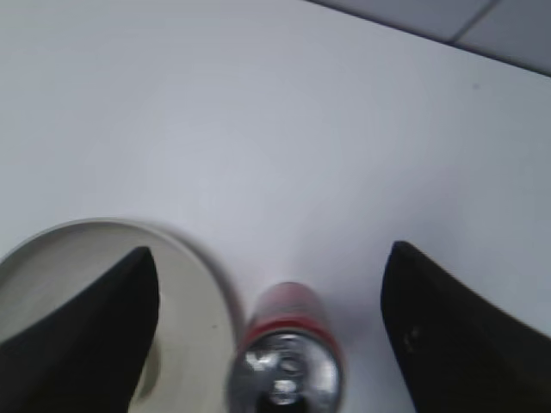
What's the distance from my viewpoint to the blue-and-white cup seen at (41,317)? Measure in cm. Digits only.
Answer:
blue-and-white cup not found
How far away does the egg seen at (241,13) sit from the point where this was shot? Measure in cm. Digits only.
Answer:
not in the image
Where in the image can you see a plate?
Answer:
(199,285)
